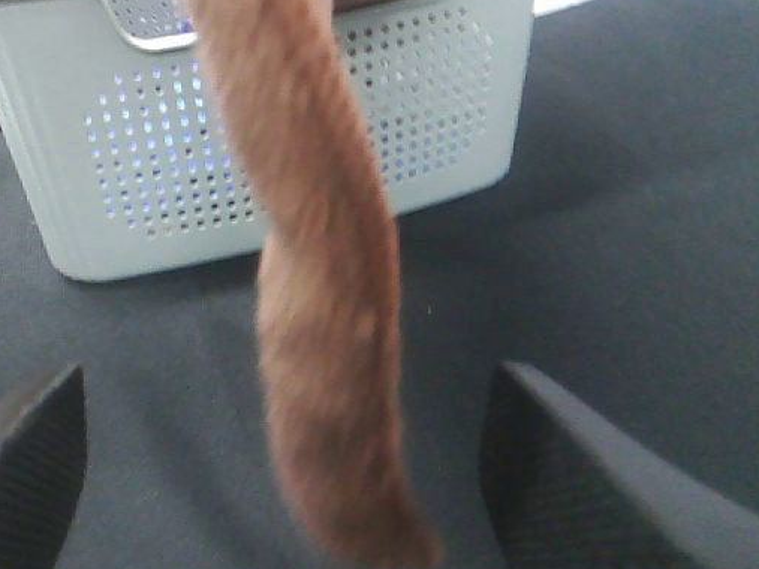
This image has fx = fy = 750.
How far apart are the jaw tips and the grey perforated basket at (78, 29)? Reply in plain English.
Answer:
The grey perforated basket is located 0.222 metres from the end effector's fingertips.
